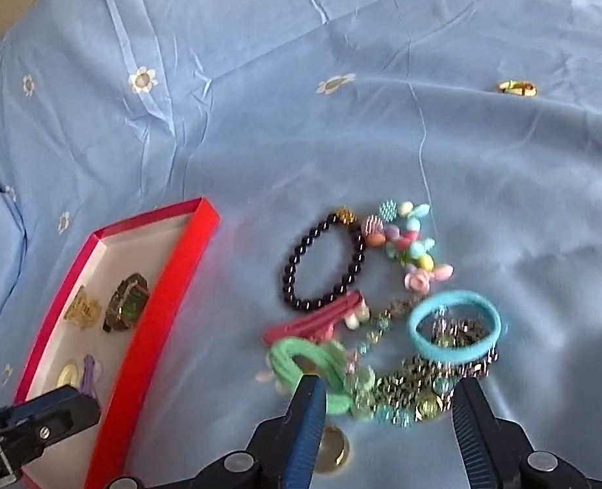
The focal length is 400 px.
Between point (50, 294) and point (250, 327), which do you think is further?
point (50, 294)

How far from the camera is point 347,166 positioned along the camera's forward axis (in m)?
0.291

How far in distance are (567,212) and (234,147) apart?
1.121 feet

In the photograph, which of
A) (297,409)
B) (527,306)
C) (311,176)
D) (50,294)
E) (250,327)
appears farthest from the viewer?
(50,294)

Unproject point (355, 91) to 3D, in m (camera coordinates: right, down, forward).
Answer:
(0.048, -0.149, 0.364)

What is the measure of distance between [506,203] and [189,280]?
0.799 ft

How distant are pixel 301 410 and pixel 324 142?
10.12 inches

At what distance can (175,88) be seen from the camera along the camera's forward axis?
1.797 feet

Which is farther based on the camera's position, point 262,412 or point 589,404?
point 262,412

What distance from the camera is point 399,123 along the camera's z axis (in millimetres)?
291

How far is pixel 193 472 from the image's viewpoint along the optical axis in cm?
18.6

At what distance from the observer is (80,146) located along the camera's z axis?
64.2 cm

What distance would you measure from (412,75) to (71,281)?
0.432 metres

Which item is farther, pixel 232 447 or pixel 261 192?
pixel 261 192

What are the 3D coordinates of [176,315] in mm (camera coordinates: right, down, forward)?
(-99, 53, 301)

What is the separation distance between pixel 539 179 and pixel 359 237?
0.369ft

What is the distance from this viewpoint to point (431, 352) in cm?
15.3

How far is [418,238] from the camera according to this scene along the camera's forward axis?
0.702 ft

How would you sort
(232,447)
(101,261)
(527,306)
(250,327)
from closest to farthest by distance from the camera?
(527,306), (232,447), (250,327), (101,261)

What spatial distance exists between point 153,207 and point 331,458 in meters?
0.439

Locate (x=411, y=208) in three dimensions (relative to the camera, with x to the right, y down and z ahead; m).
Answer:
(0.064, -0.022, 0.227)

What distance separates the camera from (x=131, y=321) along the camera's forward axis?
320 mm

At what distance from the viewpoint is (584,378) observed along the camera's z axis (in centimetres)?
11.7
